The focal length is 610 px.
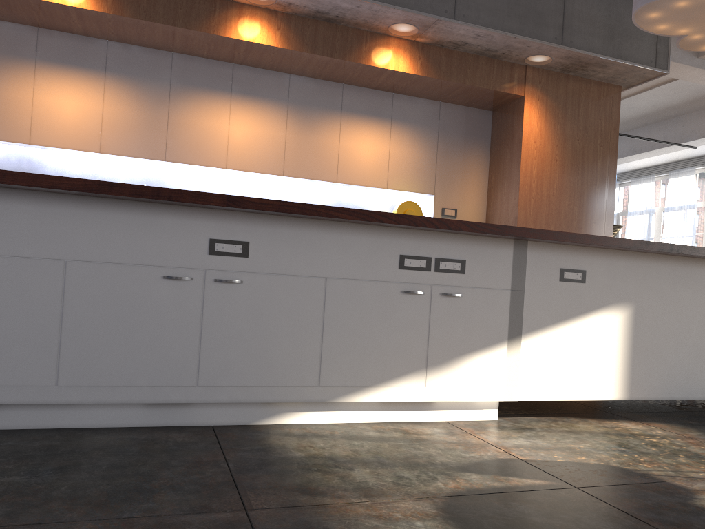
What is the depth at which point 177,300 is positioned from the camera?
97.6 inches

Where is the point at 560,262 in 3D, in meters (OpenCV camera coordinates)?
(0.93, -0.08, 3.13)

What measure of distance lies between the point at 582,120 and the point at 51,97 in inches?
179

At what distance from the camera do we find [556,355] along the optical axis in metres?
3.13

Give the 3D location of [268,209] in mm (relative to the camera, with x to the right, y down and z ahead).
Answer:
(-450, -280, 2485)

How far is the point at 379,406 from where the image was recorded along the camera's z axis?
9.36ft

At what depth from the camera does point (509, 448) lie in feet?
8.30

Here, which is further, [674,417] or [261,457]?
[674,417]

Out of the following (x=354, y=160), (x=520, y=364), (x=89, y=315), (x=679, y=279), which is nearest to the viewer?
(x=89, y=315)

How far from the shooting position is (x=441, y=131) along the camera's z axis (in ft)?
19.1

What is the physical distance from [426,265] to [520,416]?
3.29 ft

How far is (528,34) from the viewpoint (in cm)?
494

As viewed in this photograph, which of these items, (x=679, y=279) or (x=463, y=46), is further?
(x=463, y=46)

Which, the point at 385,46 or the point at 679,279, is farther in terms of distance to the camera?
the point at 385,46

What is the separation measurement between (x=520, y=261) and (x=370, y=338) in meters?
0.87

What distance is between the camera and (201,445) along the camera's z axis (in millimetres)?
2276

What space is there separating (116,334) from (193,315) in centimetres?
30

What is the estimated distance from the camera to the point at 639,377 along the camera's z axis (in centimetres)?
332

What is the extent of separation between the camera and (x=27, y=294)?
2.29 metres

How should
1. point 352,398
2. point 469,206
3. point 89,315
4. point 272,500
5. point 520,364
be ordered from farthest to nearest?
point 469,206
point 520,364
point 352,398
point 89,315
point 272,500

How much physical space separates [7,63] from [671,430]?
16.8ft

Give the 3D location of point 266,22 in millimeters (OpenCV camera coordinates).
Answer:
(-867, -1967, 4695)

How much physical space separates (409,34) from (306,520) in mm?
4314
